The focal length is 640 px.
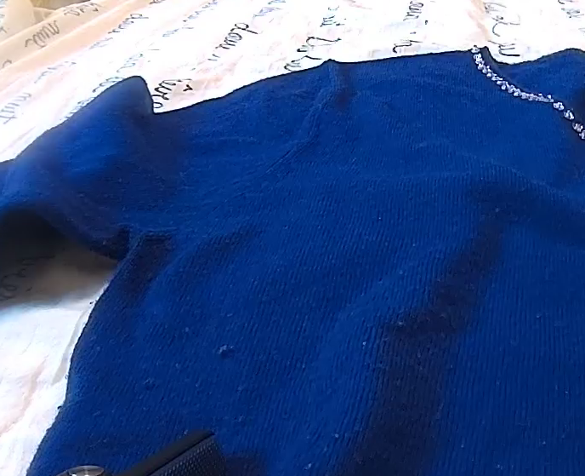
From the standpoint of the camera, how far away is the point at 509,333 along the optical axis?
0.17 meters

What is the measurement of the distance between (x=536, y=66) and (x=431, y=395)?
0.25 meters

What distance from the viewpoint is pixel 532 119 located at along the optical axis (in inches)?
10.82

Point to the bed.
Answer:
[360, 20]

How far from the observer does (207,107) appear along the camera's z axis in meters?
0.33

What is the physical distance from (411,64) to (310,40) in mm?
100

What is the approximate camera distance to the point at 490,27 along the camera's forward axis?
41.7 cm

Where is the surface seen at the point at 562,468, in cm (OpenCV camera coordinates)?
(6.0, 5.3, 12.8)

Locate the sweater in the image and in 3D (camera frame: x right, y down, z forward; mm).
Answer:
(487, 318), at (55, 22, 172)

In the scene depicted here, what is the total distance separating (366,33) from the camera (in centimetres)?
42.6

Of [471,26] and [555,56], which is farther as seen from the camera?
[471,26]

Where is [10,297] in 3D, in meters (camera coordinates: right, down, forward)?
(-0.107, 0.020, 0.220)

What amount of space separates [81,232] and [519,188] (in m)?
0.15

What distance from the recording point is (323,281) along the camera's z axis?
195mm

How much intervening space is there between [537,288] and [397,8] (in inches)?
14.31

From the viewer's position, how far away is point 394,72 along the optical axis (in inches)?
13.35

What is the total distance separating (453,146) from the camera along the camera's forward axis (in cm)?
25.9

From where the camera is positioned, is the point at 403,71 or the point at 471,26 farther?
the point at 471,26
